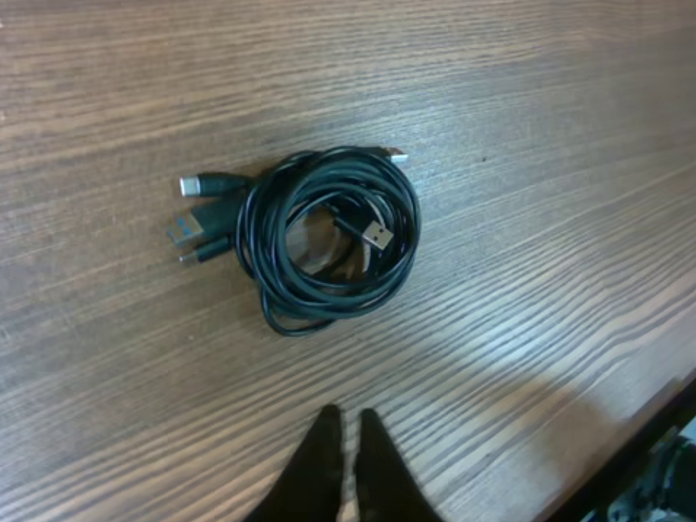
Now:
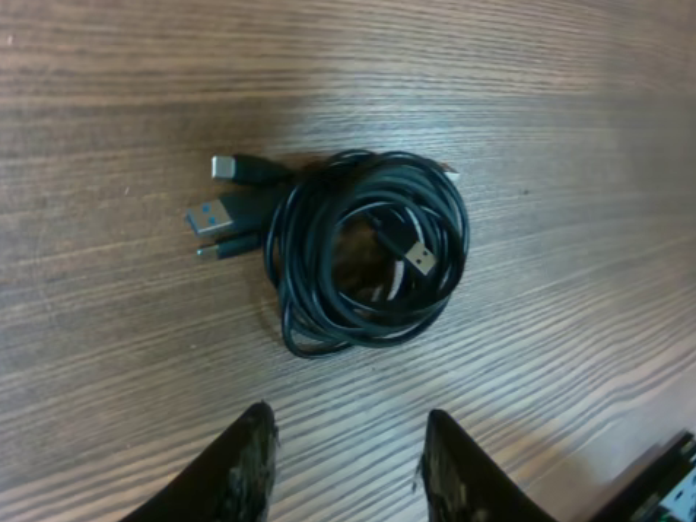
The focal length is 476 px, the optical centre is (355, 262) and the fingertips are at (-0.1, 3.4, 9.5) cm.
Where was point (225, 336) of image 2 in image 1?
[217, 326]
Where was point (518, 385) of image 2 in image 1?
[509, 337]
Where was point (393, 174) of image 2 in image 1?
[337, 167]
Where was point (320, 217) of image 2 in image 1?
[274, 216]
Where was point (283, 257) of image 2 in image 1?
[251, 254]
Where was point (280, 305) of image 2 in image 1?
[259, 294]
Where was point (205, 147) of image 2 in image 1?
[173, 172]
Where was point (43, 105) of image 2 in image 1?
[36, 163]
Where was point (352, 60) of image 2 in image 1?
[290, 74]
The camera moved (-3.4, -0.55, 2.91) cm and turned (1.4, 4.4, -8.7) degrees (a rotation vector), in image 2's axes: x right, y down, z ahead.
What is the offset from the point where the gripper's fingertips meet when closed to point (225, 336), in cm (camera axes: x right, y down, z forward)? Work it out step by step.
Match in image 1: (217, 326)
Lens distortion: small
Without the rotation = (217, 326) rotated by (-1.4, -4.4, 8.7) degrees = (167, 315)
Disparity in x = 167 - 225 = -58 px
Pixels from centre = 167 - 355 = -188 px
Depth = (focal length * move right - pixels from centre * move ahead) / disparity = (476 * (-3.4) - (-188) * 2.91) / (-58) = (-1618.4 - (-547.08)) / (-58) = -1071.32 / (-58) = 18.5 cm
Right of the camera = (x - centre x) * depth / focal length = (225 - 355) * 18.5 / 476 = -5.1 cm
Down from the camera = (y - centre y) * depth / focal length = (336 - 262) * 18.5 / 476 = 2.9 cm
From the fingertips = (right, down, depth) - fingertips = (-5.1, 2.9, 18.5) - (-0.1, 3.4, 9.5) = (-5.0, -0.5, 9.0) cm
Between the fingers? no
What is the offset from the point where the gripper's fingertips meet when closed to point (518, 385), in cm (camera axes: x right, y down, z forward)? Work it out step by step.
Match in image 1: (509, 337)
Lens distortion: small
Without the rotation = (509, 337) rotated by (-1.4, -4.4, 8.7) degrees = (457, 367)
Disparity in x = 457 - 518 = -61 px
Pixels from centre = 457 - 355 = 102 px
Depth = (focal length * move right - pixels from centre * move ahead) / disparity = (476 * (-3.4) - 102 * 2.91) / (-61) = (-1618.4 - 296.82) / (-61) = -1915.22 / (-61) = 31.4 cm
Right of the camera = (x - centre x) * depth / focal length = (518 - 355) * 31.4 / 476 = 10.8 cm
Down from the camera = (y - centre y) * depth / focal length = (385 - 262) * 31.4 / 476 = 8.1 cm
From the fingertips = (right, down, depth) - fingertips = (10.8, 8.1, 31.4) - (-0.1, 3.4, 9.5) = (10.9, 4.7, 21.9) cm
Between the fingers? no
